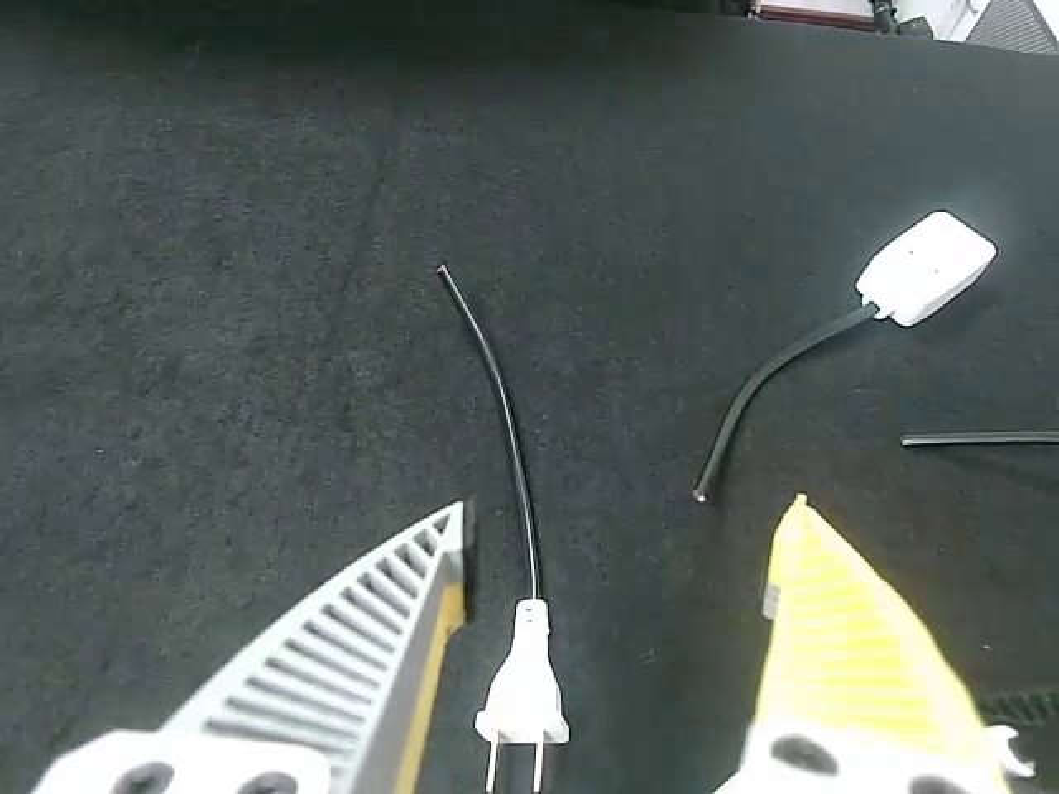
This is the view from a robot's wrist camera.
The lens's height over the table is 0.228 m.
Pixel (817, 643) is 0.132 m above the table.
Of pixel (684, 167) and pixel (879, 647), pixel (684, 167) is lower.
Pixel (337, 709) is 0.137 m above the table.
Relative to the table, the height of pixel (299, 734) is 0.139 m.
